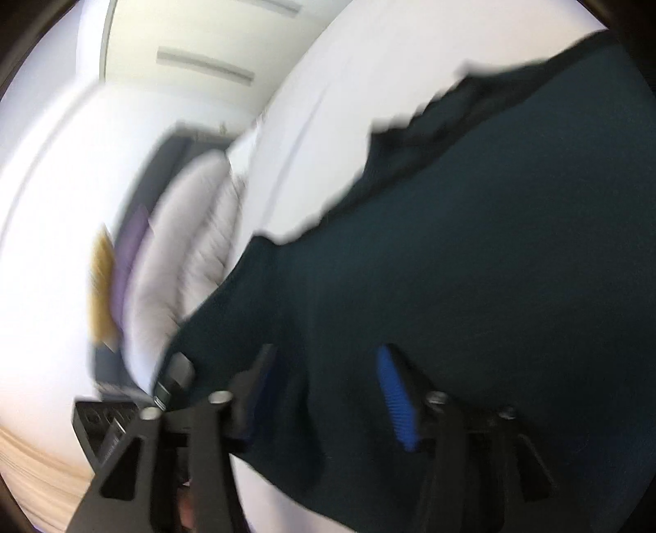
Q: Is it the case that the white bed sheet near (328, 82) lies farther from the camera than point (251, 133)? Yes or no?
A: no
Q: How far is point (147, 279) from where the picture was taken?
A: 21.8 in
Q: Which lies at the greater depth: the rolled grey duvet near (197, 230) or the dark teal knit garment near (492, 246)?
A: the rolled grey duvet
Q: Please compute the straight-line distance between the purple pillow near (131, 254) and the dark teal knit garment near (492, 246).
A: 36.4 in
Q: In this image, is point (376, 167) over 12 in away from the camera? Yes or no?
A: no
